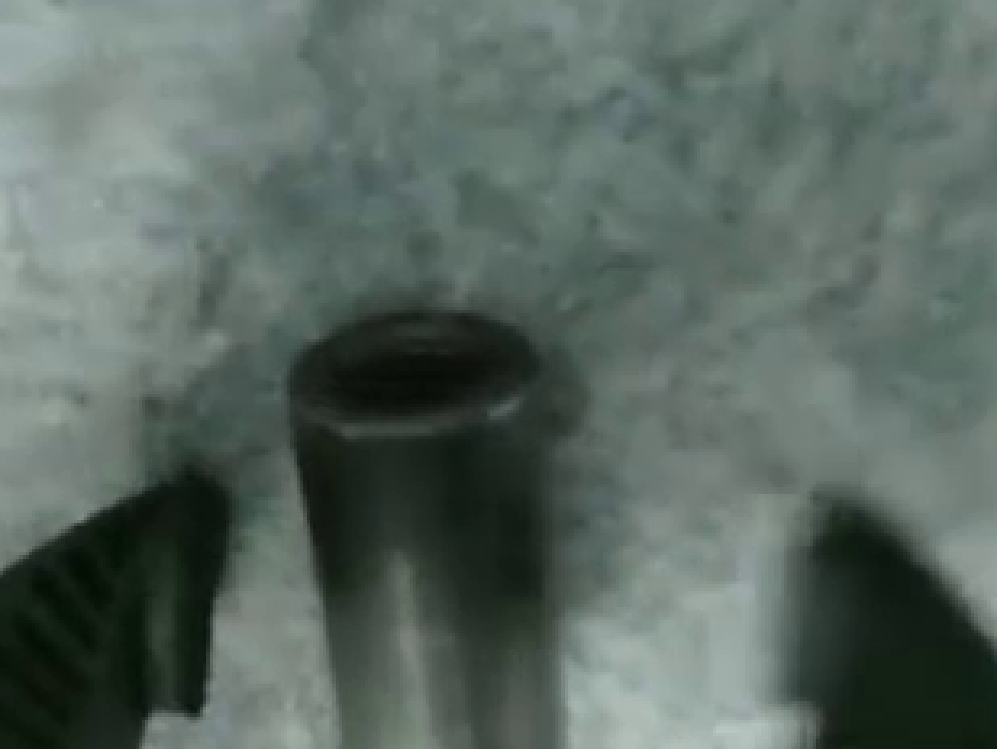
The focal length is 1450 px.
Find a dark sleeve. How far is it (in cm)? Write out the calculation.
Position in the image: (433, 543)
Edges: (316, 569), (548, 554)
Size in pixels = √((548 - 316)² + (569 - 554)²) = 232 px
True size ≈ 1.6 cm
Depth = focal length · true size / size in pixels = 1450 · 1.6 / 232 = 10.0 cm
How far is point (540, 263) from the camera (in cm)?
9.7
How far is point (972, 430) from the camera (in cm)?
10.2
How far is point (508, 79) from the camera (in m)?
0.091
